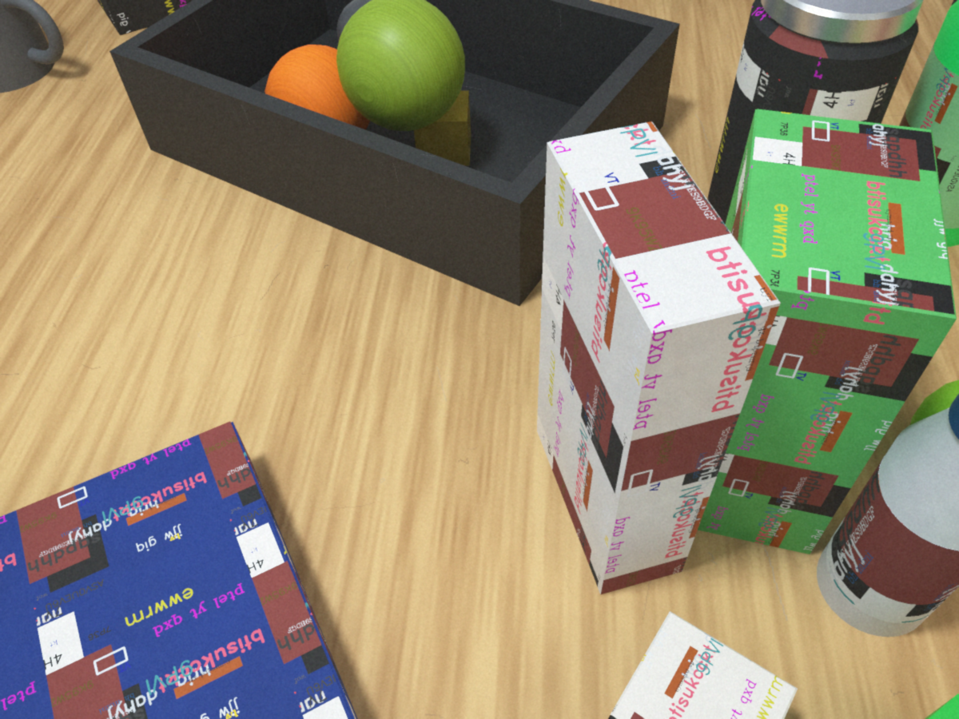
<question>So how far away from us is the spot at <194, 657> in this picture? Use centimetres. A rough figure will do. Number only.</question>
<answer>31</answer>
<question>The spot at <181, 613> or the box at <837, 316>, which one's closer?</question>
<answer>box at <837, 316></answer>
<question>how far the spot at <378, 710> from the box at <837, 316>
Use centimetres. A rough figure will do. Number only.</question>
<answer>23</answer>
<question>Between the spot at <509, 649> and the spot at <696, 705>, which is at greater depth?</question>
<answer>spot at <509, 649></answer>
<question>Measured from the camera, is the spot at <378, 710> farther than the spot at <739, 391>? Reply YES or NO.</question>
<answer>YES</answer>
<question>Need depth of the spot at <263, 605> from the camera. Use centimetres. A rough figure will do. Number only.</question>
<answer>32</answer>
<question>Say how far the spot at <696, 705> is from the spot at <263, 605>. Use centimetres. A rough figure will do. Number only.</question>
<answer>17</answer>
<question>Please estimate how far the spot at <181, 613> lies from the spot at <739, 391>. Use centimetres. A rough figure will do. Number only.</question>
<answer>23</answer>
